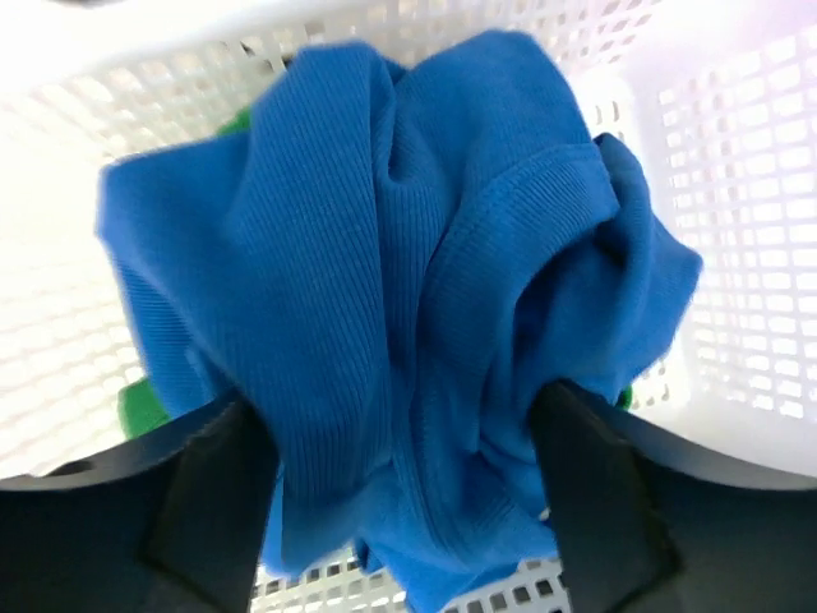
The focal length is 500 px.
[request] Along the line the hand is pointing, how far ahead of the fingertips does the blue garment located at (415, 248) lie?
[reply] That'd be 1.4cm.
